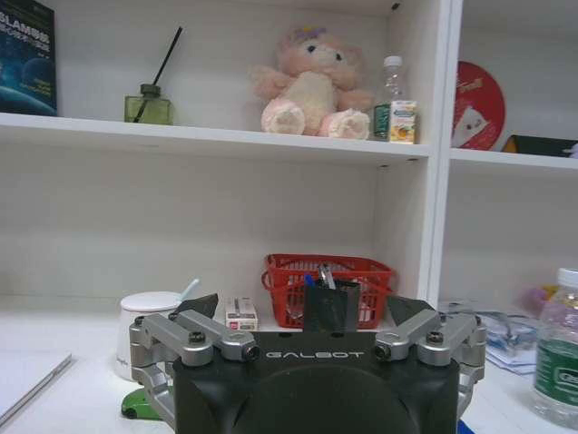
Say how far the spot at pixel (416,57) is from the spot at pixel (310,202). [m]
Around 0.362 m.
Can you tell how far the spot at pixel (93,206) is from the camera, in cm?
Around 76.6 cm.
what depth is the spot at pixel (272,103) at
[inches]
Around 24.7 in.
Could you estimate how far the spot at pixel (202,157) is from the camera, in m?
Around 0.786 m.
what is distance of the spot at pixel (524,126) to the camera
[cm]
Around 87.2 cm.
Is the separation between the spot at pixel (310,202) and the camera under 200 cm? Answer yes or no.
Yes.
